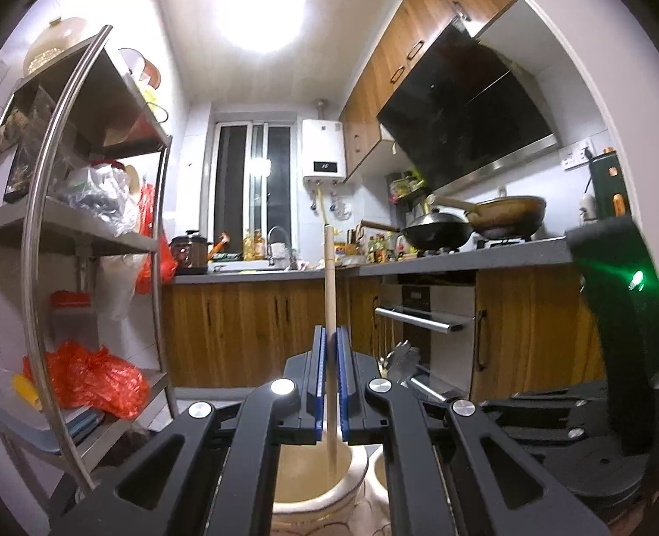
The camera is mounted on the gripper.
Prompt: Camera distance of the spot at pixel (310, 233)? Reply in plain English.
Response: Around 2.14 meters.

Prompt: Camera distance of the spot at pixel (318, 87)? Reply in plain English.
Response: Around 1.96 meters.

Prompt: Camera distance of the spot at pixel (223, 357)? Reply in plain English.
Response: Around 1.42 meters.

Prompt: Camera distance of the spot at pixel (142, 237)? Reply in plain English.
Response: Around 0.60 meters.

Prompt: Camera distance of the spot at pixel (391, 115)? Reply in plain English.
Response: Around 1.30 meters.

Prompt: Camera distance of the spot at pixel (225, 375)? Reply in plain English.
Response: Around 1.42 meters.

Prompt: Along the viewing direction, how far away is the spot at pixel (484, 367)? Reply in plain English.
Response: It's about 0.53 meters away.

Prompt: Can you measure the spot at pixel (142, 237) to the spot at pixel (391, 115)? Reply in plain English.
Response: 1.36 meters or so.

